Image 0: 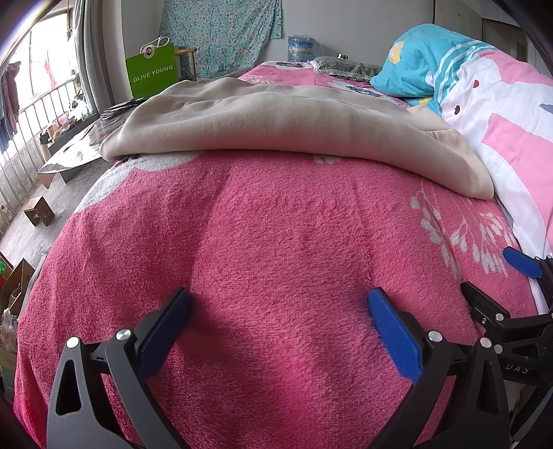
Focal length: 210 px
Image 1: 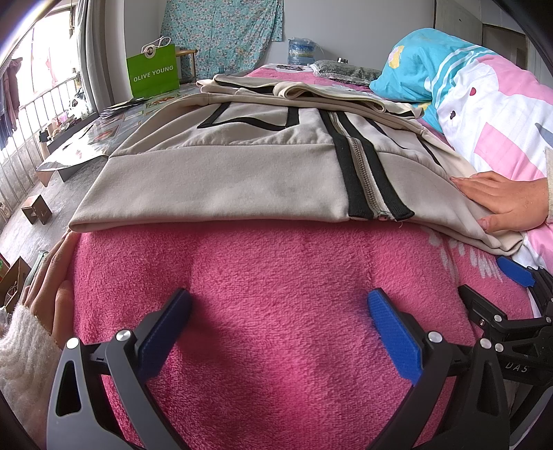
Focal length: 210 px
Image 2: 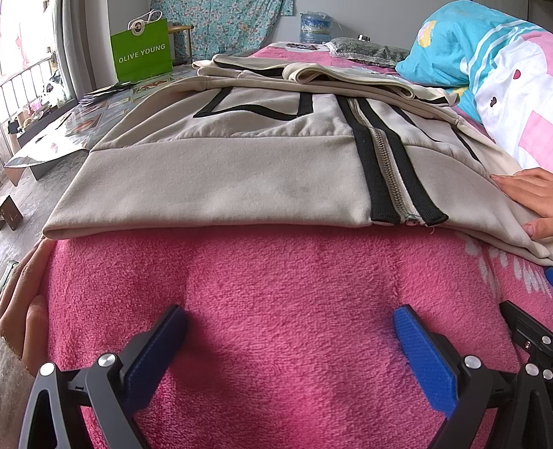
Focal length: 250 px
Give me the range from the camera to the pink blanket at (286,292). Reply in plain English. The z-distance from the camera to the pink blanket at (286,292) is 11.2 cm.
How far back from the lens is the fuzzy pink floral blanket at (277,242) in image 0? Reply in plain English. Looking through the camera, the fuzzy pink floral blanket at (277,242) in image 0 is about 12.7 cm away.
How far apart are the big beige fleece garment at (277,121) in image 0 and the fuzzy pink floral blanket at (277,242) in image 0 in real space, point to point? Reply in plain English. The distance from the big beige fleece garment at (277,121) in image 0 to the fuzzy pink floral blanket at (277,242) in image 0 is 10.7 cm.
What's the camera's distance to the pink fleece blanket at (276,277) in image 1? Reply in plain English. The pink fleece blanket at (276,277) in image 1 has a depth from the camera of 11.3 cm.
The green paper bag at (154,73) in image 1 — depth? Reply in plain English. In camera coordinates, the green paper bag at (154,73) in image 1 has a depth of 60.8 cm.
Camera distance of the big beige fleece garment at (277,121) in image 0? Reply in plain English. Relative to the camera, the big beige fleece garment at (277,121) in image 0 sits at a depth of 16.4 cm.
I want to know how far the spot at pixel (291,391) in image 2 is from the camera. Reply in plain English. Measured from the camera, the spot at pixel (291,391) in image 2 is 8.1 cm away.
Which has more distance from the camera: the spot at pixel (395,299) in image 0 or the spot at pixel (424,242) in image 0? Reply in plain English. Between the spot at pixel (424,242) in image 0 and the spot at pixel (395,299) in image 0, the object deeper in the scene is the spot at pixel (424,242) in image 0.
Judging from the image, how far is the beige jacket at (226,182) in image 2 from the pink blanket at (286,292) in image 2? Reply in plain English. The pink blanket at (286,292) in image 2 lies at a distance from the beige jacket at (226,182) in image 2 of about 7.7 cm.
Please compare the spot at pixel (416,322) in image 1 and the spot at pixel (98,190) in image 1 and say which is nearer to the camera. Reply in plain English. The spot at pixel (416,322) in image 1 and the spot at pixel (98,190) in image 1 differ in depth, and the closer of them is the spot at pixel (416,322) in image 1.
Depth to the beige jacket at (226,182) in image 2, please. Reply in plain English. The beige jacket at (226,182) in image 2 appears at a camera distance of 14.9 cm.
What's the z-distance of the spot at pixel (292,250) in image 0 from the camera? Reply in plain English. The camera depth at the spot at pixel (292,250) in image 0 is 12.4 cm.
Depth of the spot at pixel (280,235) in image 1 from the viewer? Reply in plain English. The range from the camera to the spot at pixel (280,235) in image 1 is 13.0 cm.
